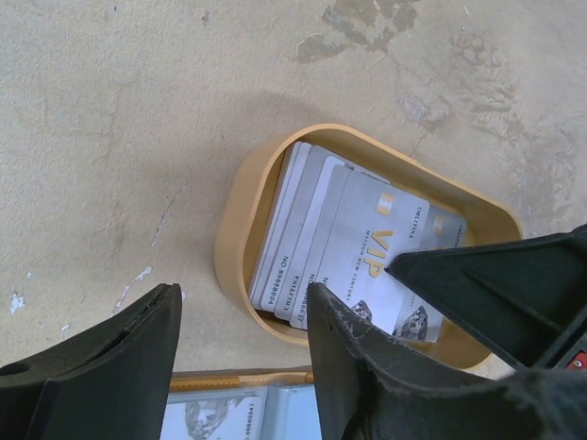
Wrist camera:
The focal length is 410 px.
Could you estimate how far the pale VIP card at <314, 253> is from the fingertips of the gripper?
0.066 metres
In this wrist-cam shot, is the yellow tray at <456, 349> on the left or the right side of the fingers?
right
Ignoring left-right and up-down, how far ahead of the fingers along the gripper's axis is the yellow tray at <456, 349>?
0.032 metres
